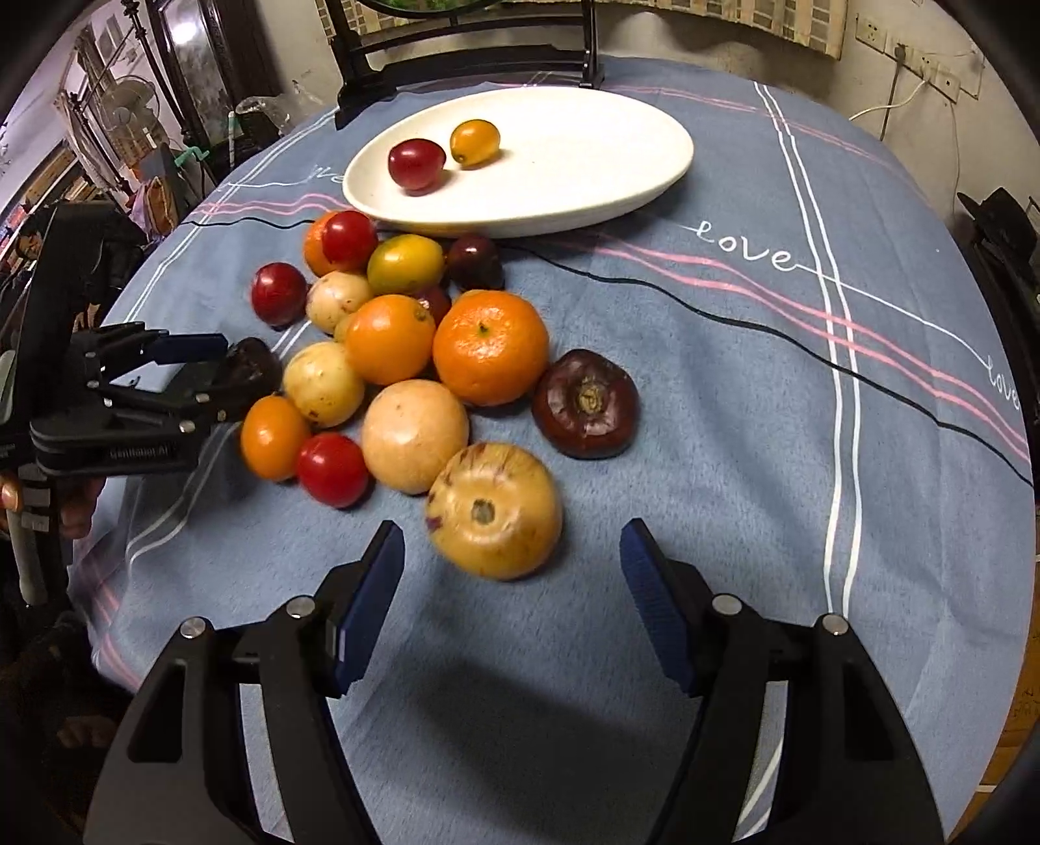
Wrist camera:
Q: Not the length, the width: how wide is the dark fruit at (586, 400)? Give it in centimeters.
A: 4.1 centimeters wide.
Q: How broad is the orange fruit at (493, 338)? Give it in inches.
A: It measures about 1.7 inches.
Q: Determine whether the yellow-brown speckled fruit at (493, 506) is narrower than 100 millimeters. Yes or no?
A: yes
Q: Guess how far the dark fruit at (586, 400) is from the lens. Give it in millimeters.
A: It's 146 millimeters away.
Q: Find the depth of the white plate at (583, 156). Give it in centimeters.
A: The white plate at (583, 156) sits about 24.7 centimeters away.
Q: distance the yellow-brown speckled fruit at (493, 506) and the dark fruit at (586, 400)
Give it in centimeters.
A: Approximately 5.4 centimeters.
